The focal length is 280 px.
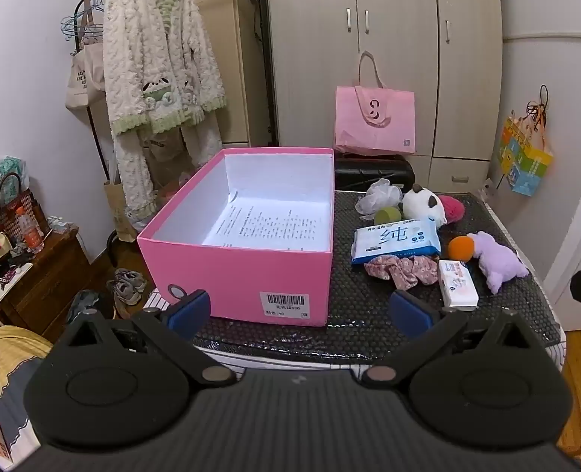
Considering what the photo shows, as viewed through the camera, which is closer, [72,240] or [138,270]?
[72,240]

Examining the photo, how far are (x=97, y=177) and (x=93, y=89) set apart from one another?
518 millimetres

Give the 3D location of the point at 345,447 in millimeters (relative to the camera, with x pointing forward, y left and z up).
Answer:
(38, -9, -37)

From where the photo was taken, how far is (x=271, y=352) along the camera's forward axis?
283mm

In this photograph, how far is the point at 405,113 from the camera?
3.104 ft

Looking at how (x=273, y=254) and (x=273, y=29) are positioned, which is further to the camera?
(x=273, y=29)

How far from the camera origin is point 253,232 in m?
0.461

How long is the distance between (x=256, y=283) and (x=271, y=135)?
4.221 feet

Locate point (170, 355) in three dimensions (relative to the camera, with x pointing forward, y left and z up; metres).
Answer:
(0.066, 0.032, -0.032)

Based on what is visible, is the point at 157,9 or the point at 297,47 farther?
the point at 297,47

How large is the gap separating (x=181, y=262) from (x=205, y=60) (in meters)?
1.046

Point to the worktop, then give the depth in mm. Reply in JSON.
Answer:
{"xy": [369, 318], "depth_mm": 313}

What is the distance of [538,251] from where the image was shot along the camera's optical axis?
74.4cm

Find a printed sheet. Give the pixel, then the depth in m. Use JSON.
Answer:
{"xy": [271, 228], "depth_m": 0.467}

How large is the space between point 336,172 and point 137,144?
0.742 metres

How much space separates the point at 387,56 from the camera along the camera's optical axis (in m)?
0.918

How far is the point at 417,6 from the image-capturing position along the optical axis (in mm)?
761

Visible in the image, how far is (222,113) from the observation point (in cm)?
123.9

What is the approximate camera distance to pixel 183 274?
0.947 ft
